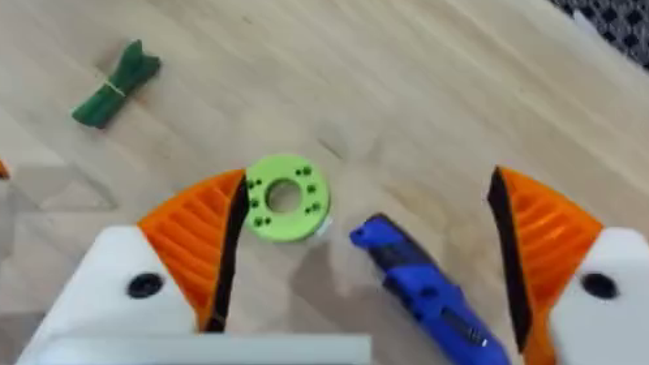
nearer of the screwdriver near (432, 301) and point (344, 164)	screwdriver near (432, 301)
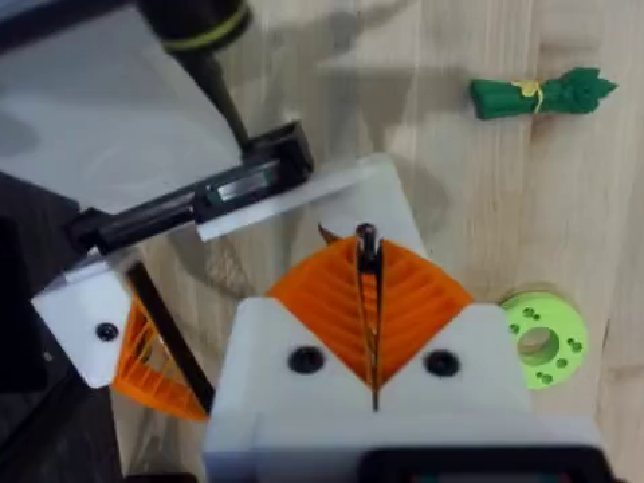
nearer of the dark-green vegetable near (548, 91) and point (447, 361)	point (447, 361)
